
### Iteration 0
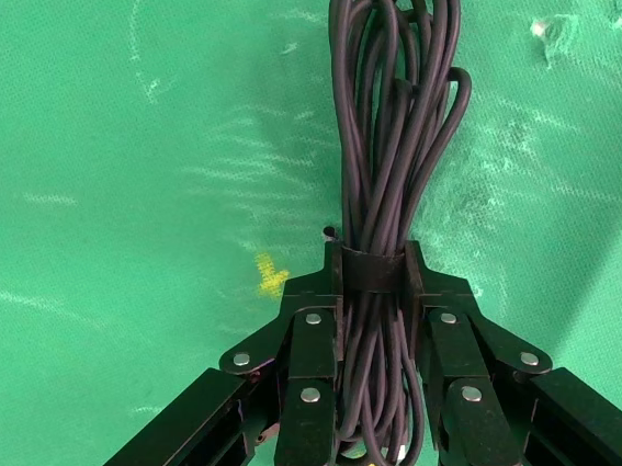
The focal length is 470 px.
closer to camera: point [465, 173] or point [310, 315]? point [310, 315]
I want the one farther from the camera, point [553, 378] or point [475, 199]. point [475, 199]

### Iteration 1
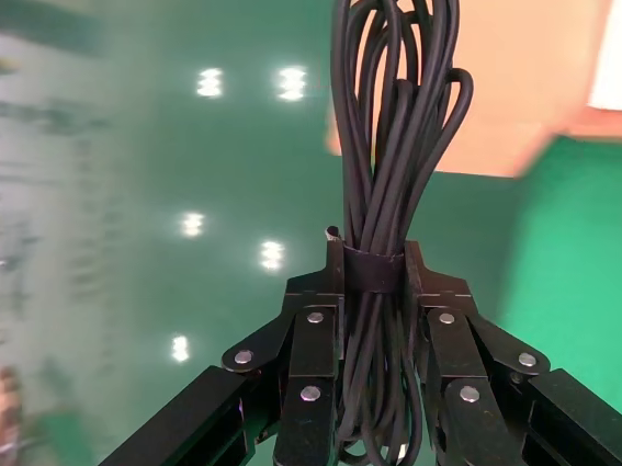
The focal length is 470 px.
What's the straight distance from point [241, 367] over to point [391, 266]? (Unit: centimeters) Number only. 6.6
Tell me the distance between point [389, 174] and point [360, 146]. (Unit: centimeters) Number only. 1.3
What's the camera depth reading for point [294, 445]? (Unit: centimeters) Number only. 8.1
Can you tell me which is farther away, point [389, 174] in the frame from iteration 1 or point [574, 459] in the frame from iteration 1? point [389, 174] in the frame from iteration 1
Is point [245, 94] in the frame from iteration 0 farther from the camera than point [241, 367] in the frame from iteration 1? Yes
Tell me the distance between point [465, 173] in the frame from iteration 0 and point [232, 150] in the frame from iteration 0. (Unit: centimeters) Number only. 8.1
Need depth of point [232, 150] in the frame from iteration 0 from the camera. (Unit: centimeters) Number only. 16.4
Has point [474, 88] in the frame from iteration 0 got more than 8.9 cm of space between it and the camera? Yes
